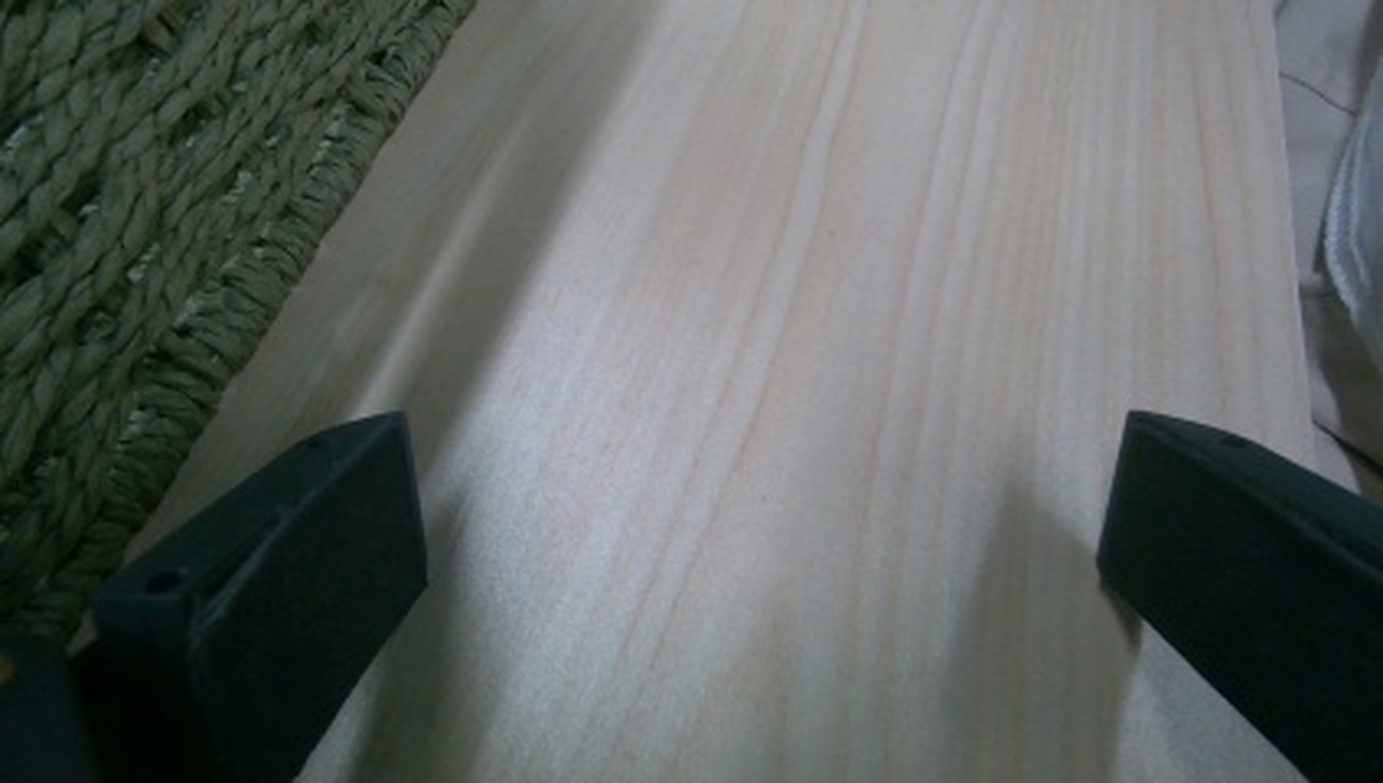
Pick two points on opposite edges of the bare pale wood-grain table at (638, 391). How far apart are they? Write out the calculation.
Real size ≈ 16.9 cm
Opposite edges: (229, 391), (1306, 391)
Size in pixels = 1306 - 229 = 1077 px
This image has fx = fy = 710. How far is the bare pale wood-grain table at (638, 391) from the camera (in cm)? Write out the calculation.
Distance from the camera = focal length · real size / size in pixels = 710 · 16.9 / 1077 = 11.1 cm
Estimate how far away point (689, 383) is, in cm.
11.0
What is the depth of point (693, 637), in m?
0.09
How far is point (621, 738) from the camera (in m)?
0.09
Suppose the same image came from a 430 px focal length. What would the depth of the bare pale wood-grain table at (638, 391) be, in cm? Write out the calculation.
Distance from the camera = focal length · real size / size in pixels = 430 · 16.9 / 1077 = 6.7 cm
